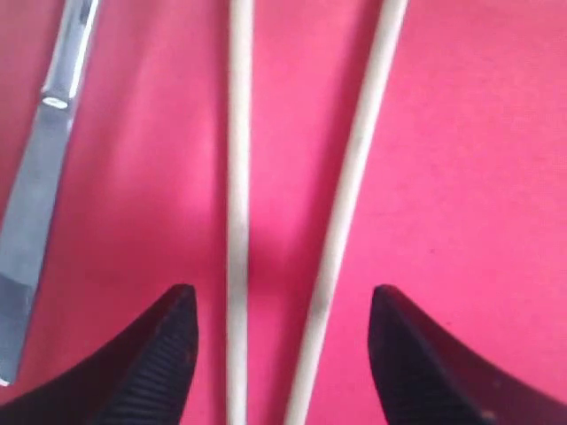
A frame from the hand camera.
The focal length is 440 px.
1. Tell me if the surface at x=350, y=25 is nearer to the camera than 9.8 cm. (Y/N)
N
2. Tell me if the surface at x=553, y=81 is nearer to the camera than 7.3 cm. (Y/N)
N
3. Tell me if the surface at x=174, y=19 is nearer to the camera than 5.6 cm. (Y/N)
N
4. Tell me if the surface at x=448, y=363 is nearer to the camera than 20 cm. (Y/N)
Y
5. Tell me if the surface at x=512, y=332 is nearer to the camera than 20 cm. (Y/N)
Y
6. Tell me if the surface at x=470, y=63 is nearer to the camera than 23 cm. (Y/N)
Y
